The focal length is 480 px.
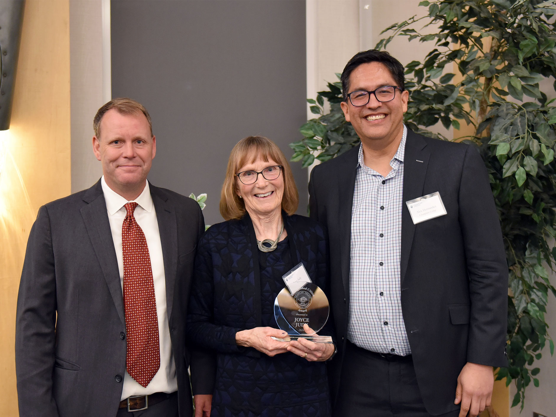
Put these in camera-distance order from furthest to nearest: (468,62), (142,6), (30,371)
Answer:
(142,6) → (468,62) → (30,371)

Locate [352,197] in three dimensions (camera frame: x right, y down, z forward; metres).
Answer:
(0.29, -0.04, 1.86)

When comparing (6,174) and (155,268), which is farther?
(6,174)

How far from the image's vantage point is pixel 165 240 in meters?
1.73

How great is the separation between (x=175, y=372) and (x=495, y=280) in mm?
1167

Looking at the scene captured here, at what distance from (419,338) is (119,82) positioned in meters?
2.52

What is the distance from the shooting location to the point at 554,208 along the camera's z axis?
2439 mm

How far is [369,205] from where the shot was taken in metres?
1.82

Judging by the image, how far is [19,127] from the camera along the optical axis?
7.88ft

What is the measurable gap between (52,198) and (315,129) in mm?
1430

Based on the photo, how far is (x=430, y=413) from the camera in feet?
5.46

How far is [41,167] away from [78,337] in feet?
3.93

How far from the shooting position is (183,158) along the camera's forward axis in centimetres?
333

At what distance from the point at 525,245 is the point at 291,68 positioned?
82.0 inches

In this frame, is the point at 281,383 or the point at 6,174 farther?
the point at 6,174

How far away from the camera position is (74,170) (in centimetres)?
289

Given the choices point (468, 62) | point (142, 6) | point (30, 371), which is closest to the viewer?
point (30, 371)

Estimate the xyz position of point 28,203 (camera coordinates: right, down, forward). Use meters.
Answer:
(-1.24, -0.02, 2.40)

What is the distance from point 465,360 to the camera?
67.5 inches

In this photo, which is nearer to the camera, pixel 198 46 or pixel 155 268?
pixel 155 268

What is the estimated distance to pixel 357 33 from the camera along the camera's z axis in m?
3.61

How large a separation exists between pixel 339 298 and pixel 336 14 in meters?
2.53

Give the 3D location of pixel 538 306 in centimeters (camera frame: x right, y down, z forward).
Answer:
(118, 44, 214)
